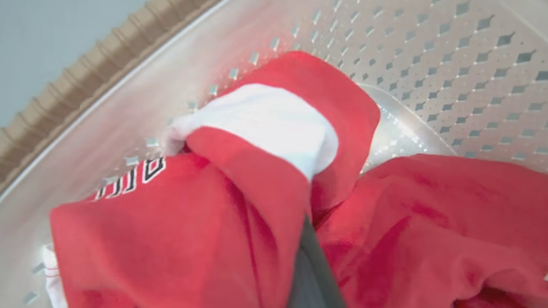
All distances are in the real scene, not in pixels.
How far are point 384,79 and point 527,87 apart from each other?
81 millimetres

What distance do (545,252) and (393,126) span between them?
12.4 cm

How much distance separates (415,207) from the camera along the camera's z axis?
0.643ft

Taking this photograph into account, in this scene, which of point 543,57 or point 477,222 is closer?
point 543,57

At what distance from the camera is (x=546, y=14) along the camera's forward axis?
0.432 feet

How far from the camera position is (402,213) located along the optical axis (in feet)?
0.636

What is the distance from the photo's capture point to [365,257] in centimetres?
18.4

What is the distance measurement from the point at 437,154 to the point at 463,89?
0.216 ft

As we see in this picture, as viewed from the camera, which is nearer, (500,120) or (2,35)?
(500,120)

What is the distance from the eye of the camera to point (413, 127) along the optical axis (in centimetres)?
24.4

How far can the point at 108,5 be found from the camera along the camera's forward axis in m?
0.287

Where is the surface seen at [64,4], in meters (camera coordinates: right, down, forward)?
(-0.206, -0.148, 0.288)

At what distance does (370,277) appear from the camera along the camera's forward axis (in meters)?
0.176

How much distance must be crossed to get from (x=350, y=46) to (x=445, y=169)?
0.110 m

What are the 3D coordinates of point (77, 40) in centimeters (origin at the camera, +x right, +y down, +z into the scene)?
(-18.7, -10.8, 28.0)

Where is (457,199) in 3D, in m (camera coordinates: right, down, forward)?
(0.119, 0.029, 0.199)

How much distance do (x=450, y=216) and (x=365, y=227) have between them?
0.181ft

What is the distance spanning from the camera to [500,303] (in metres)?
0.150

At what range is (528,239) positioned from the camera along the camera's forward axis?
0.177 m

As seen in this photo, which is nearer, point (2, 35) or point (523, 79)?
point (523, 79)

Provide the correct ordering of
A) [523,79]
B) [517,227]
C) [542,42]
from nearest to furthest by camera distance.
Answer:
[542,42] → [523,79] → [517,227]

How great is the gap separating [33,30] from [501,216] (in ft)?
1.373

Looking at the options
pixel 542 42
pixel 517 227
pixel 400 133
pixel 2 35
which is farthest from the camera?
pixel 2 35
